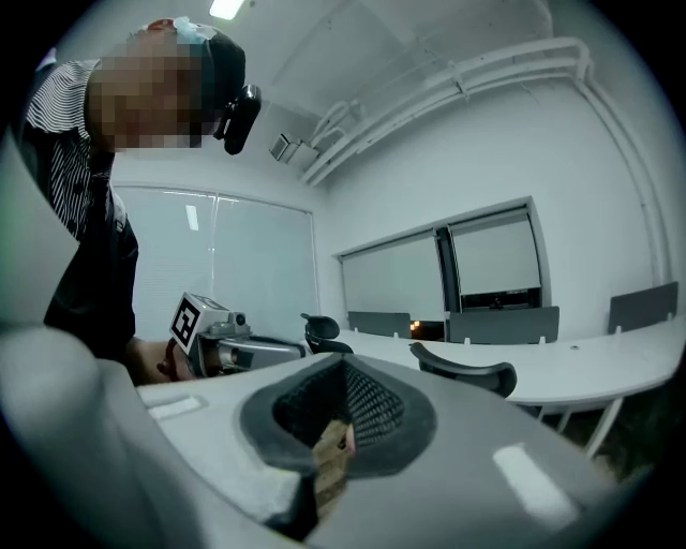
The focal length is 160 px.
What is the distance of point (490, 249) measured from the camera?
3.447 feet

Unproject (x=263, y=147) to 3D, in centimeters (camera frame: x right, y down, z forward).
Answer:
(-104.2, -161.6, 165.2)

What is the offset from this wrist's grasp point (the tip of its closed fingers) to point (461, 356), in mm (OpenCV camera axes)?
(788, 506, 755)

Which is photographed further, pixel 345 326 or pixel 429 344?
pixel 345 326

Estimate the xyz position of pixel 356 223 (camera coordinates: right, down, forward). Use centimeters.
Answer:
(15.2, -59.0, 189.9)

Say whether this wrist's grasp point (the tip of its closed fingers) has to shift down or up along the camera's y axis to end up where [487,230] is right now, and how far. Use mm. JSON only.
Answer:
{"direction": "up", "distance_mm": 405}

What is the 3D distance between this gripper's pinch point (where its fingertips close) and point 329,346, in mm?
926

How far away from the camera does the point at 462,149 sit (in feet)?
3.297

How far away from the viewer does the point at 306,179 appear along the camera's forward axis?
1.963 m

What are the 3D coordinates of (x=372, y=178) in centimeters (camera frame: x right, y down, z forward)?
(33.4, -109.4, 171.4)

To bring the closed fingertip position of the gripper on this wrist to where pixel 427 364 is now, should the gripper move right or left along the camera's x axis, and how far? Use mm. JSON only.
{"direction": "right", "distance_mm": 249}

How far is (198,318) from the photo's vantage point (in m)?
0.159

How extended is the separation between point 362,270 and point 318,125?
1862 millimetres

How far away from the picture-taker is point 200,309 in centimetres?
16.3

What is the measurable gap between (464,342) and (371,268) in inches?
48.00

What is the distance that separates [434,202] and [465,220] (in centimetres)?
31.7

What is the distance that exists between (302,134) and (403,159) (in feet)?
5.161

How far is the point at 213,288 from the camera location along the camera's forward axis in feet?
4.029

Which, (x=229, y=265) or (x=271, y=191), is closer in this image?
(x=229, y=265)

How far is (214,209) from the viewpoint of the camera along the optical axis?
1.282 metres

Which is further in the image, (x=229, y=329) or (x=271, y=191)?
(x=271, y=191)

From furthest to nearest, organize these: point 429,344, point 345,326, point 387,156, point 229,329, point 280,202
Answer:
point 345,326
point 280,202
point 387,156
point 429,344
point 229,329

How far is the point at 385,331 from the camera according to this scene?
5.172 feet

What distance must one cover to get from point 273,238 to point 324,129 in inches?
54.98

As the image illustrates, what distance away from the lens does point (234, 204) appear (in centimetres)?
141.8

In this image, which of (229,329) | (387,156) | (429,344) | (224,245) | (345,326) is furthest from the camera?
(345,326)

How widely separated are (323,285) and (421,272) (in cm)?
118.6
